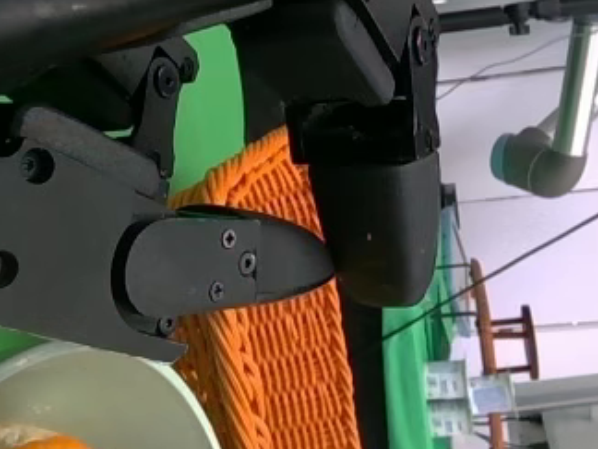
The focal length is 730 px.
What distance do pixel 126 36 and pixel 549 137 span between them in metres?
1.594

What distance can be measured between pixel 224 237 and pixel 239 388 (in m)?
0.158

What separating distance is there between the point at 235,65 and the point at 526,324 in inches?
33.14

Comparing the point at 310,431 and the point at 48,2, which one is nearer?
the point at 48,2

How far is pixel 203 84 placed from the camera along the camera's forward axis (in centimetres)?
51.2

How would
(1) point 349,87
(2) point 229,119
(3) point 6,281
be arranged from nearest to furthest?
(3) point 6,281 → (1) point 349,87 → (2) point 229,119

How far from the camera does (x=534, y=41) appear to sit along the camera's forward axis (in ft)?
6.370

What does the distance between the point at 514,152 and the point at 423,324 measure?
0.715m

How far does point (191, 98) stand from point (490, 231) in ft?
6.054

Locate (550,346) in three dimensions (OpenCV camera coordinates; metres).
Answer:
(0.760, 0.366, 2.175)

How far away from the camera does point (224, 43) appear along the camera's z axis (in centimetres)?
56.4

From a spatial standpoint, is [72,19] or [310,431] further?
[310,431]

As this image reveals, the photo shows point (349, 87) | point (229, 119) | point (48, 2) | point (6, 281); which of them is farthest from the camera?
point (229, 119)

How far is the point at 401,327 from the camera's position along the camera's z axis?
951 millimetres

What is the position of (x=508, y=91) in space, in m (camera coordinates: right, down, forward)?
(0.594, -0.376, 2.003)

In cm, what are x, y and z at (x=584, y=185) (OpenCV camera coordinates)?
(84.7, -11.5, 210.5)

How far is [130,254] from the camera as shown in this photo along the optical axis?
0.103 metres

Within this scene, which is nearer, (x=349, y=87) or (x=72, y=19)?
(x=72, y=19)

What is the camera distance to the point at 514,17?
0.810 metres

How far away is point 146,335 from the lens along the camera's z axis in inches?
4.40

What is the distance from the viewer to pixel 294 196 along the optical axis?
0.436 meters

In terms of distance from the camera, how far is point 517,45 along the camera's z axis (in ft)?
6.412

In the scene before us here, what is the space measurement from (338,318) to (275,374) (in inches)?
2.02
